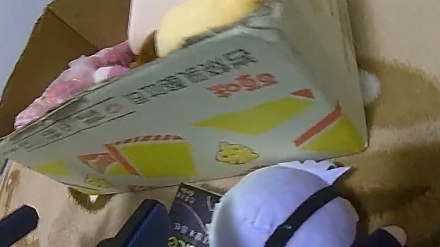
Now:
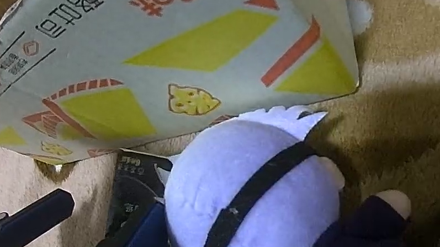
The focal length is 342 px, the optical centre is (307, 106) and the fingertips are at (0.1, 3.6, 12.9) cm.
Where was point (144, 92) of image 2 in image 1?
[198, 146]
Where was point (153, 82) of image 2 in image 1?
[208, 139]
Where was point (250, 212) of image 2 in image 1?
[299, 228]
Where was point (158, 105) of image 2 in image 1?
[206, 155]
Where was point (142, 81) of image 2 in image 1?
[199, 138]
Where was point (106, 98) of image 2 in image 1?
[164, 148]
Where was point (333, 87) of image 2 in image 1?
[347, 147]
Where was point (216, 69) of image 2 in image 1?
[260, 134]
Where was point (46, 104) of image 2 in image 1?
[107, 147]
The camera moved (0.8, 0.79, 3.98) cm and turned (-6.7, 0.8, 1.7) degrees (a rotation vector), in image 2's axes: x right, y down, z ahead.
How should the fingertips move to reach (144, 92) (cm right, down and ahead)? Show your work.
Same point in image 1: (198, 146)
Lens distortion: too large to triangulate
Depth by eye ~ 12.2 cm
Right of the camera ~ -6.3 cm
Down from the camera ~ -0.5 cm
Offset = (right, down, depth) - fingertips = (-6.3, -0.5, 12.2) - (0.1, 3.6, 12.9) = (-6.4, -4.1, -0.7) cm
Between the fingers? no
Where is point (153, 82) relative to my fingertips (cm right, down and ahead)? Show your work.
Same point in image 1: (208, 139)
Lens distortion: too large to triangulate
Depth by eye ~ 11.6 cm
Right of the camera ~ -5.7 cm
Down from the camera ~ -0.9 cm
Offset = (right, down, depth) - fingertips = (-5.7, -0.9, 11.6) - (0.1, 3.6, 12.9) = (-5.8, -4.5, -1.3) cm
Between the fingers? no
